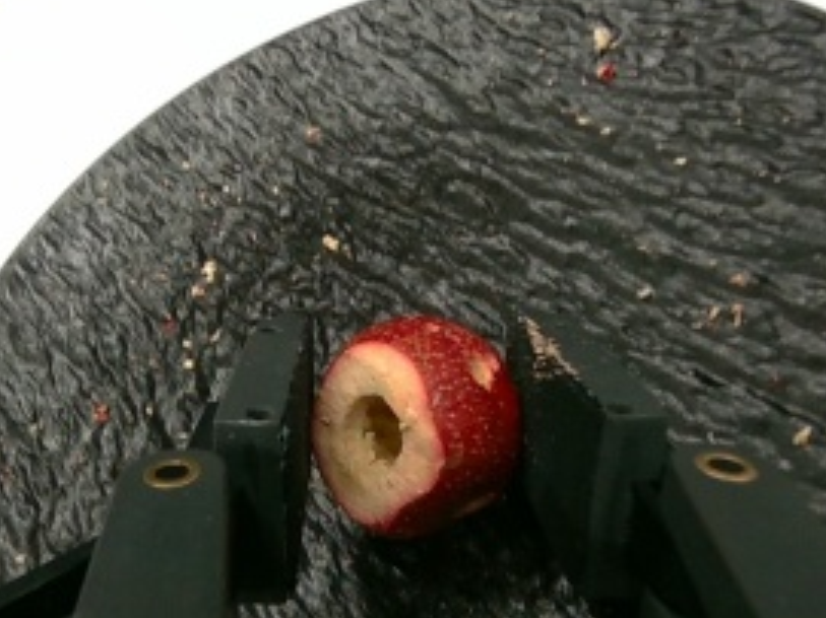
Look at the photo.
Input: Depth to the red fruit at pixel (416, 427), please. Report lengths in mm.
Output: 84 millimetres
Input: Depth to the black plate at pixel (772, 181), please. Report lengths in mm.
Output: 110 millimetres
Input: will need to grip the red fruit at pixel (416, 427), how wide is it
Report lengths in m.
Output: 0.028 metres
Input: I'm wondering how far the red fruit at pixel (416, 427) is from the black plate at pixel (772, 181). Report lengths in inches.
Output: 3.0 inches
